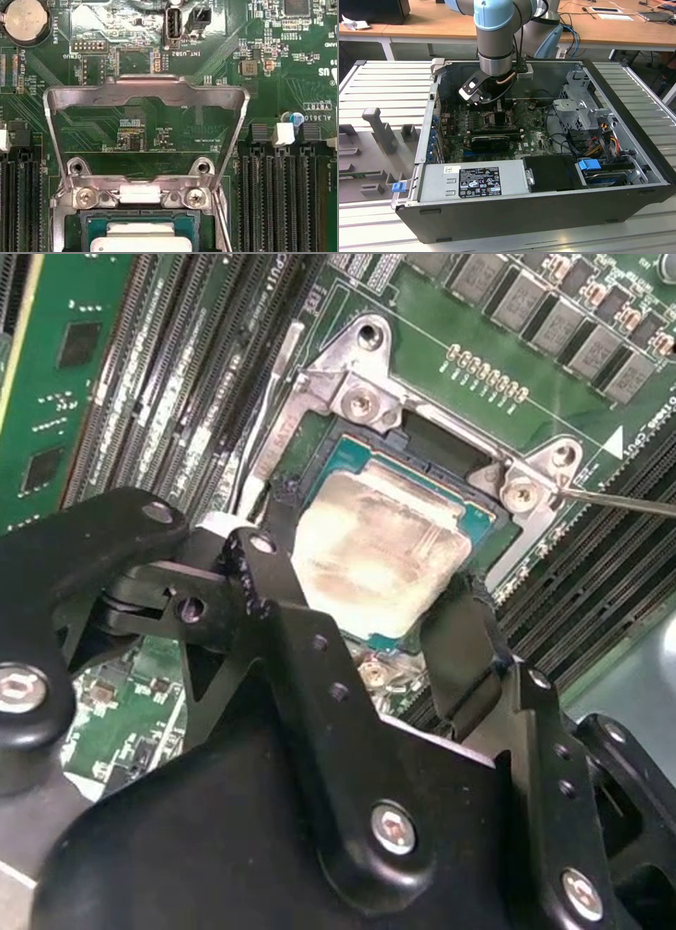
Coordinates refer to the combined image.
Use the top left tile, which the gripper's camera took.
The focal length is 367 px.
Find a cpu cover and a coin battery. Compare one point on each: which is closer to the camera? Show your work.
Cpu cover: at (94, 92), depth: about 10.8 cm
Coin battery: at (27, 19), depth: about 16.1 cm
Compare the depths: 10.8 < 16.1
Closer: cpu cover
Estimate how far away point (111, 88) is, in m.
0.105
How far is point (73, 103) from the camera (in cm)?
11.3
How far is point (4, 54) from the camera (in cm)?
16.7
